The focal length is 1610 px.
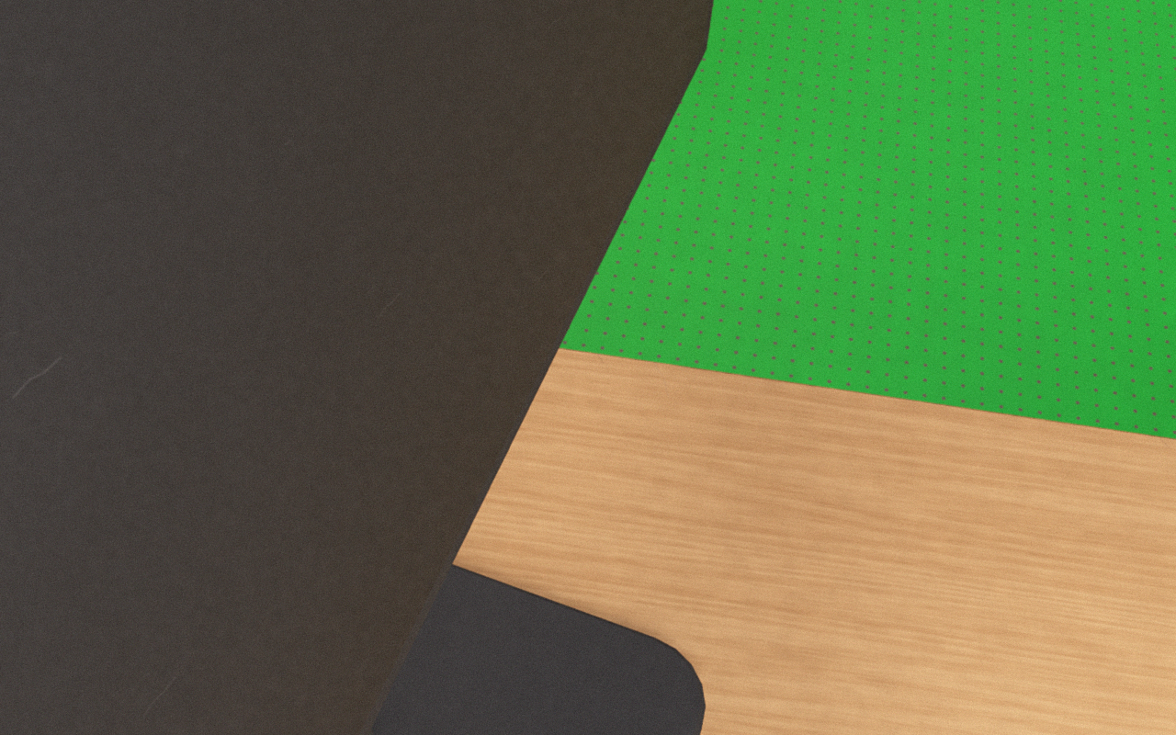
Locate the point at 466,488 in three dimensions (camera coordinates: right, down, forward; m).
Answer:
(-0.034, 0.034, 0.456)

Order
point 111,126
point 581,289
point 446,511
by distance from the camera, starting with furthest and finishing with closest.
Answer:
point 581,289
point 446,511
point 111,126

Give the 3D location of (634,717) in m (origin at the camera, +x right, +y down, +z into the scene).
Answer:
(0.015, 0.116, 0.535)

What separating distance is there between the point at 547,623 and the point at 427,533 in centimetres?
13.4

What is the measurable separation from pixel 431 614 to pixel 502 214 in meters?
0.20

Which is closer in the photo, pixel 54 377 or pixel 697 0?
pixel 54 377

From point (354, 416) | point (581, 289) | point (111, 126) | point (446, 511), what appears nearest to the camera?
point (111, 126)

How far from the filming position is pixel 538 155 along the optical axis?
0.41m

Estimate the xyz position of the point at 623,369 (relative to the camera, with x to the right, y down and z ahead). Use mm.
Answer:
(14, 1, 633)

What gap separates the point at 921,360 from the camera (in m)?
1.55

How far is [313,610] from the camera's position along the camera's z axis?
1.157 feet

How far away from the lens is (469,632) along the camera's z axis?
1.805 ft

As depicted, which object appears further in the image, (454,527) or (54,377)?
(454,527)

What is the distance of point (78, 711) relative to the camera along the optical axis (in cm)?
25.0

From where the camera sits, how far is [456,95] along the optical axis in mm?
332

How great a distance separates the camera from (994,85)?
1.79m

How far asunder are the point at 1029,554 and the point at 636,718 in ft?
0.54

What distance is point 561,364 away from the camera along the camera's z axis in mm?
633

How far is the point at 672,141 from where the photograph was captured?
5.614ft

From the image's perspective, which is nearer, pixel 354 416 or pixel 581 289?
pixel 354 416

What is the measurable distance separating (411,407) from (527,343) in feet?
0.33

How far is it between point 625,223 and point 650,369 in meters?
1.02

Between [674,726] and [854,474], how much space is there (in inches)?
5.13
